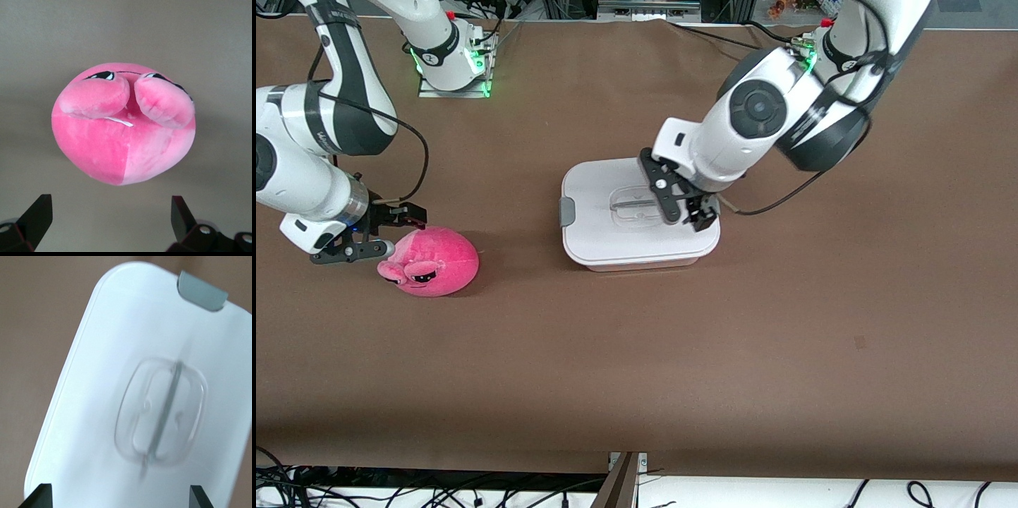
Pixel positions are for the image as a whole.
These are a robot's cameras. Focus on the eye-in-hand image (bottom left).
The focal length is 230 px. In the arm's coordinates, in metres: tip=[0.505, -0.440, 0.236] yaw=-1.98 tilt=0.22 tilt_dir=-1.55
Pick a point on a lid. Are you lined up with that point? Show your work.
Lid: at (122, 346)
Where the gripper would land: (110, 460)
Gap right in the picture: about 0.016 m
Gap up in the picture: about 0.125 m
Picture right, in the arm's axes = (cos(yaw), sin(yaw)) = (cos(-1.98), sin(-1.98)) = (-0.398, -0.917)
Picture up, in the arm's axes = (-sin(yaw), cos(yaw)) = (0.917, -0.398)
Move = gap right * picture right + gap up * picture up = 0.016 * (-0.398, -0.917) + 0.125 * (0.917, -0.398) = (0.108, -0.064) m
Target = tip + move = (0.505, -0.440) + (0.108, -0.064) = (0.613, -0.504) m
Length of the move = sqrt(0.108^2 + (-0.064)^2) = 0.126 m
Lined up (within 0.02 m)? 0.126 >= 0.02, so no
